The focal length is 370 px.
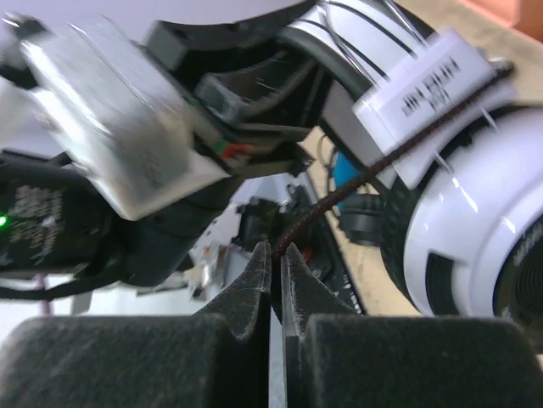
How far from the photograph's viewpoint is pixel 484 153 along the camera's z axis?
0.383ft

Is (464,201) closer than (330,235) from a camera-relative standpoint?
Yes

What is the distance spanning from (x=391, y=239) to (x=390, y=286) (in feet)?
1.16

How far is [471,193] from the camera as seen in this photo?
116mm

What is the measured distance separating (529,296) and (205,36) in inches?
6.40

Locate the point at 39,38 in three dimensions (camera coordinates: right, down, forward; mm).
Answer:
(-63, -45, 101)

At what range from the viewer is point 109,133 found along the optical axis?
0.09 meters

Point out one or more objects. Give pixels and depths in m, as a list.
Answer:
- white earcup (508,229): 0.110 m

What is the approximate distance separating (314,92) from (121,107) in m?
0.13

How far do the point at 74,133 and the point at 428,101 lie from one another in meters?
0.10

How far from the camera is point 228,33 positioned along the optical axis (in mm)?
173

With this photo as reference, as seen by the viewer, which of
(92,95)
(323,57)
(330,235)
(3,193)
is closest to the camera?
(92,95)

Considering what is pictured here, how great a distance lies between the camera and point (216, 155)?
0.15 meters

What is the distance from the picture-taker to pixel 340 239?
0.58 meters

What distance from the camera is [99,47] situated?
10.2cm

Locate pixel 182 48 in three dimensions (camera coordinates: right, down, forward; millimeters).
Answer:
(-36, -62, 149)

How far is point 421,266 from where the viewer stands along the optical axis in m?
0.13

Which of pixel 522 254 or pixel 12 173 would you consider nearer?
pixel 522 254
